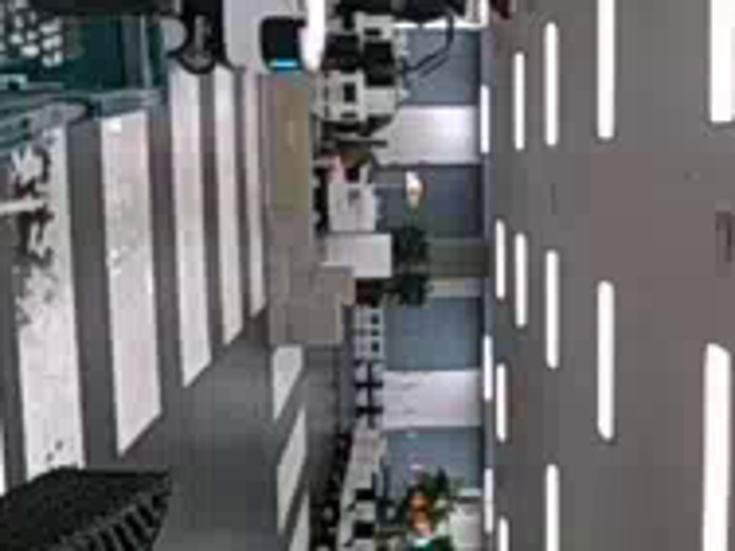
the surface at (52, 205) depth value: 2.69 meters
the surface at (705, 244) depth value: 4.39 meters
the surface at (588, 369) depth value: 7.32 meters
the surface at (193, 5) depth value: 3.64 meters
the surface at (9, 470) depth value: 2.41 meters
